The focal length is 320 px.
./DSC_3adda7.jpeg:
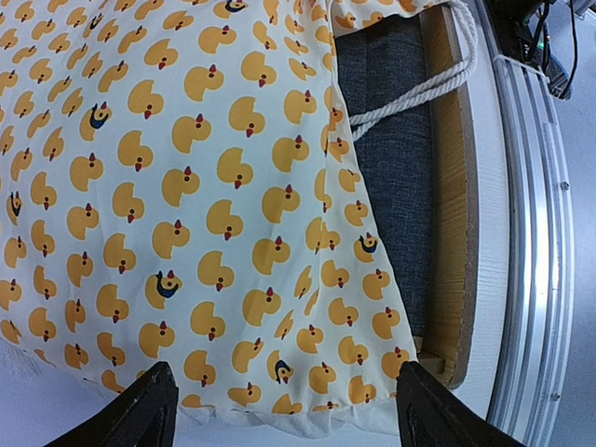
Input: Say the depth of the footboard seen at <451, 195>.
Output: 17.7cm.
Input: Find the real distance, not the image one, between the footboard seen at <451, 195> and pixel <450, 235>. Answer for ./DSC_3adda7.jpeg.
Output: 2.4cm.
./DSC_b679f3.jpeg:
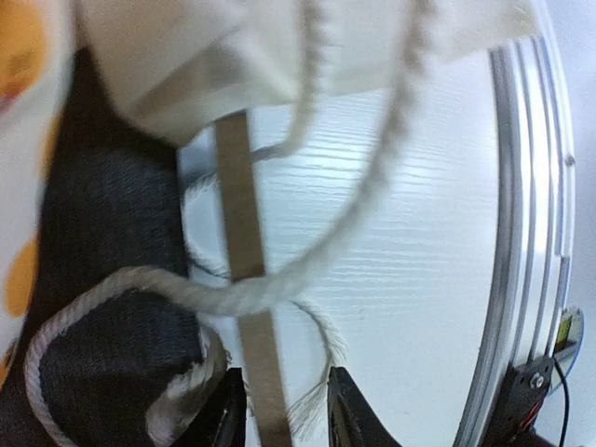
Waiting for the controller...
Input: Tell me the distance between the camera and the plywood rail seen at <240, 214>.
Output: 8.6cm.
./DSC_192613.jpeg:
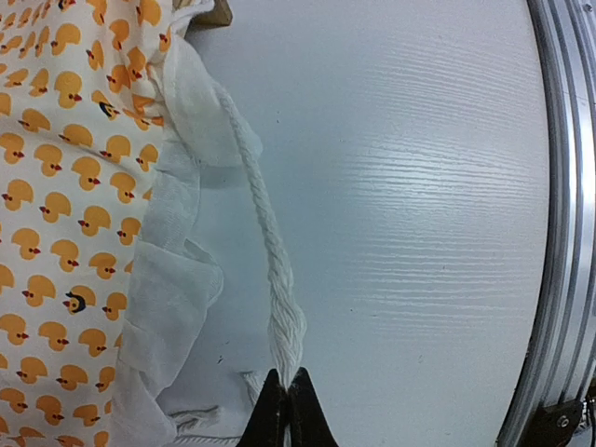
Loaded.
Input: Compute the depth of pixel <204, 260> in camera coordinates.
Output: 22.7cm.
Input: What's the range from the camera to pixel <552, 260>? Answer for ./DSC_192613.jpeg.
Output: 20.8cm.
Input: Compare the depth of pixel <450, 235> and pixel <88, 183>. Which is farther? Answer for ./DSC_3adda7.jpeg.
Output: Pixel <450, 235>.
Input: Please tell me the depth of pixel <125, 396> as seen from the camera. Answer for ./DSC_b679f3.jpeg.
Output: 13.1cm.
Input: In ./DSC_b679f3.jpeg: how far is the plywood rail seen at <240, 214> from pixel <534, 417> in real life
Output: 34.3cm.
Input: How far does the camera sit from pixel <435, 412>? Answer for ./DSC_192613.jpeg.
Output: 22.3cm.
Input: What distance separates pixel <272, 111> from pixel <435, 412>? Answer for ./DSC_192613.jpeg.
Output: 28.8cm.
